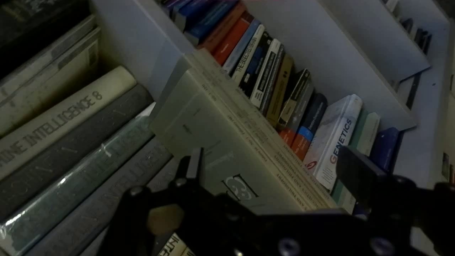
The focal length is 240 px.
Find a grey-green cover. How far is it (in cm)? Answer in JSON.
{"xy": [40, 215], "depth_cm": 28.2}
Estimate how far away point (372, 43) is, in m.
0.806
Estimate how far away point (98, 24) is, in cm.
37.8
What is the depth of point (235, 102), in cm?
26.2
